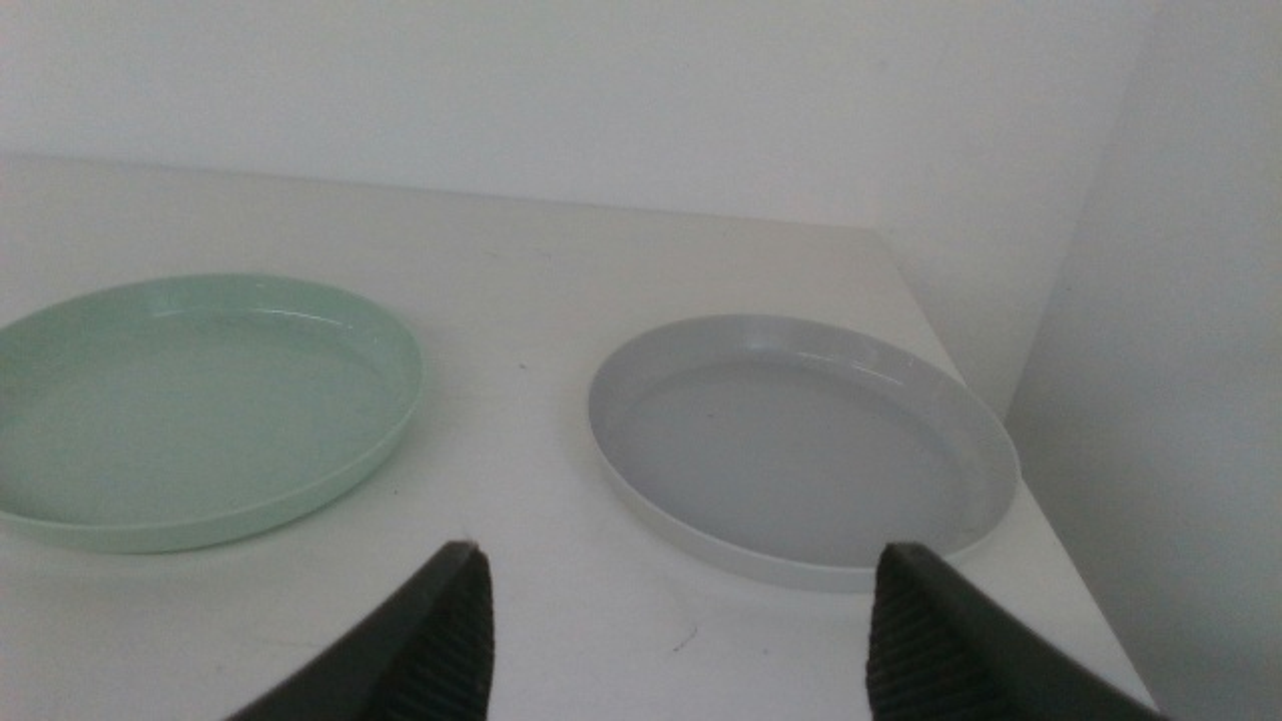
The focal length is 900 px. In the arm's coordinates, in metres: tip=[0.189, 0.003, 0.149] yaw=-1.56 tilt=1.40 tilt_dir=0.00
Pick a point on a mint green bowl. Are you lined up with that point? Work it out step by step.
Mint green bowl: at (211, 393)
Going straight down, the gripper lands: below the picture
Gap right in the picture: about -0.183 m
Gap up in the picture: about 0.246 m
Picture right, in the arm's axes = (cos(yaw), sin(yaw)) = (cos(-1.56), sin(-1.56)) = (0.011, -1.000)
Picture up, in the arm's axes = (-sin(yaw), cos(yaw)) = (1.000, 0.011)
Move = gap right * picture right + gap up * picture up = -0.183 * (0.011, -1.000) + 0.246 * (1.000, 0.011) = (0.244, 0.186) m
Goal = tip + move = (0.189, 0.003) + (0.244, 0.186) = (0.433, 0.189) m
Distance to move = sqrt(0.244^2 + 0.186^2) = 0.307 m
Lined up (within 0.02 m)? 0.307 >= 0.02, so no
